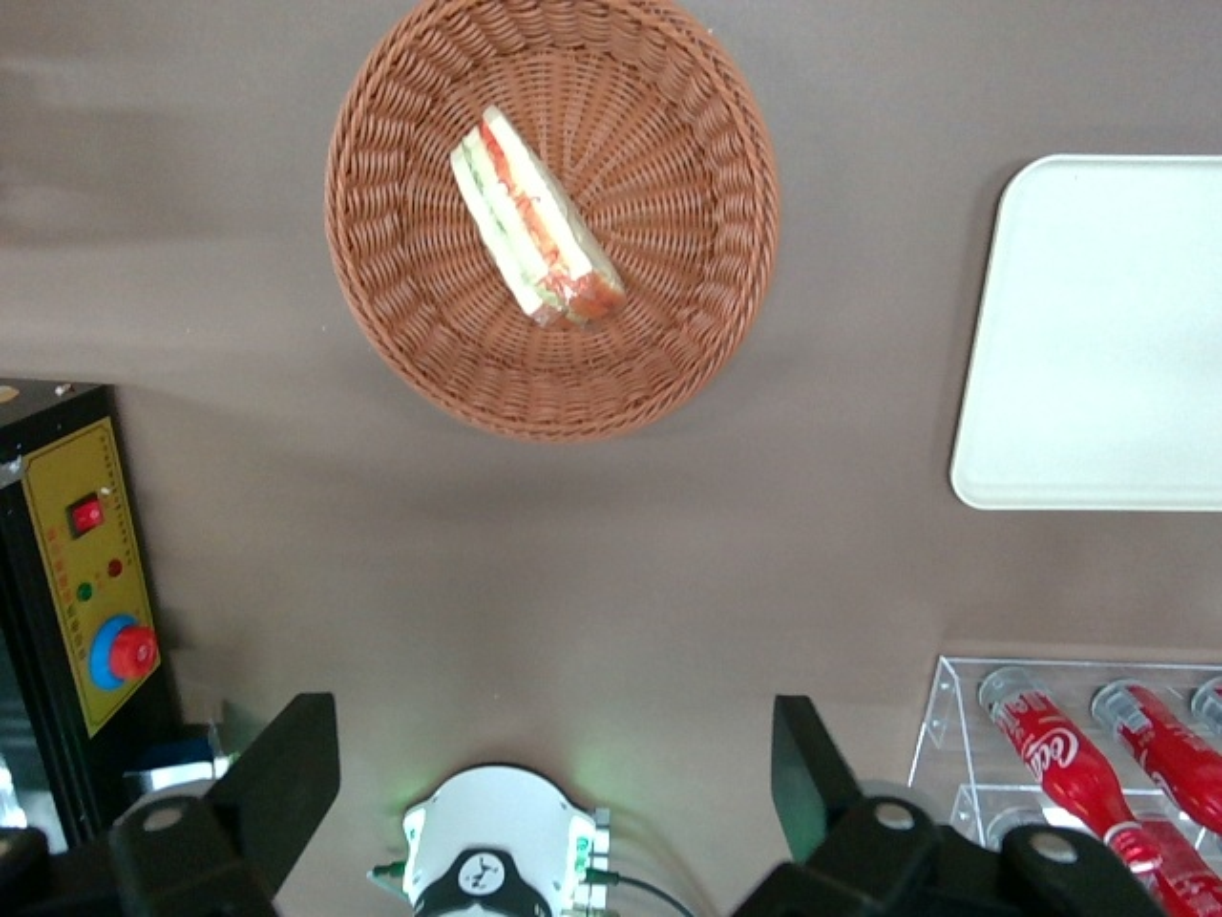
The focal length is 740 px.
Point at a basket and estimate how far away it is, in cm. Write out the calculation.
Position in the image: (403, 308)
Edge pixels: (325, 220), (778, 220)
Apparent size = 778 - 325 = 453 px
Actual size ≈ 29.2 cm
Distance = focal length · actual size / apparent size = 740 · 29.2 / 453 = 47.7 cm
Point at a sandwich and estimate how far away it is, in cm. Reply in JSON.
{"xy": [531, 214], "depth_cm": 43.3}
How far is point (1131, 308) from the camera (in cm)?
54.7
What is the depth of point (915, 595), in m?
0.642
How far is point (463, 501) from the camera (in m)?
0.612
